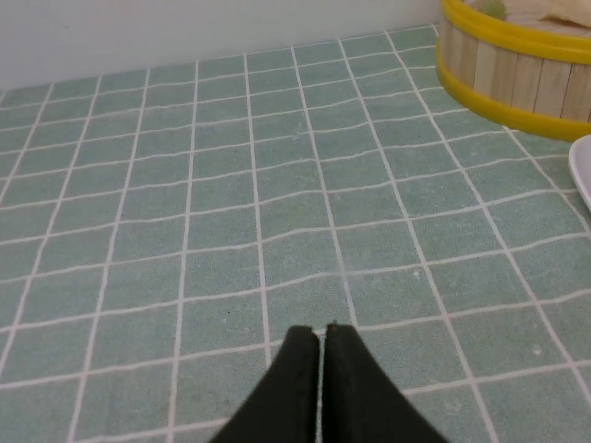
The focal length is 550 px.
Is it more than 90 cm from the camera to the spot at (90, 125)? Write 1 for yes and 0 for no.
0
Could you check if the spot at (176, 227) is closer to the camera than 70 cm? Write 1 for yes and 0 for no.
1
distance camera the spot at (451, 408)
24.8 cm
Tell me how far into the scene the spot at (176, 161) sits, measured from the camera.
43.0 cm
Work out which of the spot at (311, 303) and the spot at (453, 87) is closer to the camera.
The spot at (311, 303)
